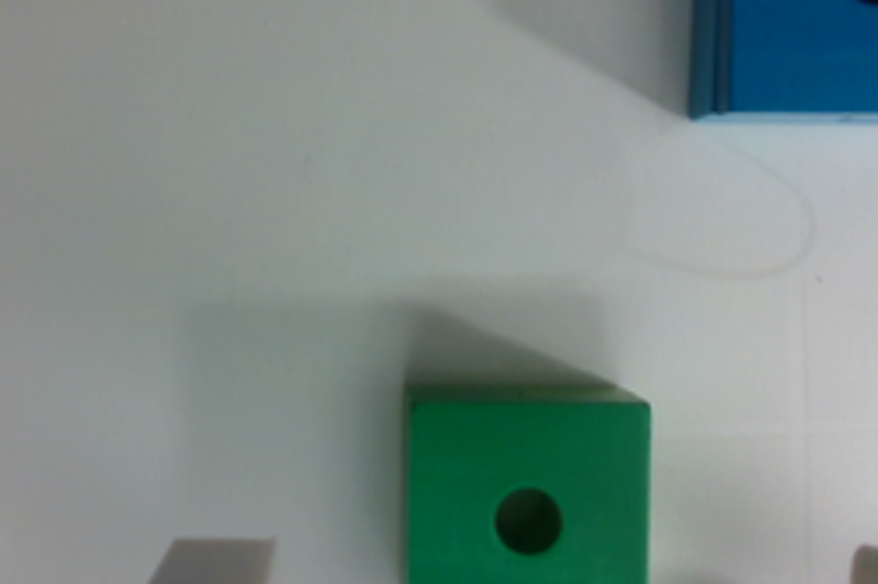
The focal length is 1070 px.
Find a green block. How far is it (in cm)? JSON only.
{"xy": [529, 480], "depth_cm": 26.5}
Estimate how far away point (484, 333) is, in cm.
29.4
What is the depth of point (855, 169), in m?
0.290
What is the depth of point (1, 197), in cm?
29.3
